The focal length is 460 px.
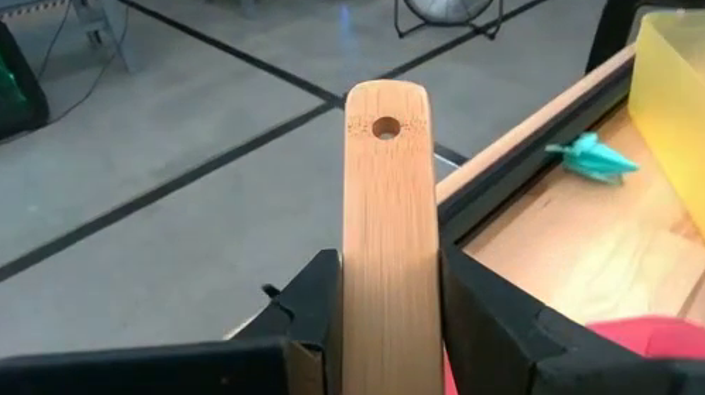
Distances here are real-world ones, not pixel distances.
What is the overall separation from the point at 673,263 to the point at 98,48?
10.581 ft

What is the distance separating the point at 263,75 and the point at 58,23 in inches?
58.04

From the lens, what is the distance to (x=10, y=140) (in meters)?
2.05

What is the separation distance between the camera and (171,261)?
4.680 feet

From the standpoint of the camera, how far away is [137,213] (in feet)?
5.28

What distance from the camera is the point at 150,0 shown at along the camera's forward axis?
137.33 inches

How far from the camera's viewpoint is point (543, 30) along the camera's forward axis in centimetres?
259.0

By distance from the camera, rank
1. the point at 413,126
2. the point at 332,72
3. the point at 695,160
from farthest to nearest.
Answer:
the point at 332,72 → the point at 695,160 → the point at 413,126

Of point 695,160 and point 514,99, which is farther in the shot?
point 514,99

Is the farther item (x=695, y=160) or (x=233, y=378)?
(x=695, y=160)

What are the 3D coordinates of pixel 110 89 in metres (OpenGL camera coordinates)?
(-1.244, 0.557, -2.361)

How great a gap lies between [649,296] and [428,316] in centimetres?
17.0

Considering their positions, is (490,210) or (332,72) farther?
(332,72)

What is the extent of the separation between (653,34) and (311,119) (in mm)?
1783

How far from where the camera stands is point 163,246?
147.8 cm

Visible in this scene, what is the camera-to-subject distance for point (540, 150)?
278 mm

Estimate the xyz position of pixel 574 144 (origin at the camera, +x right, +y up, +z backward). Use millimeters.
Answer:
(142, 34, -290)

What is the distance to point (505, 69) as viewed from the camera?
2240 mm

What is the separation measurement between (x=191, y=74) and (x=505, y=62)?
164.9 cm

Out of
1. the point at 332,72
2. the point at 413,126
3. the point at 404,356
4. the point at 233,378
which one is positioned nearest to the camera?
the point at 233,378

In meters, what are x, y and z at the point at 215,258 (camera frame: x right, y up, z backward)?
(-0.422, -0.189, -1.422)

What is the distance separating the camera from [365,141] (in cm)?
11.5

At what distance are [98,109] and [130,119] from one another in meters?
0.23
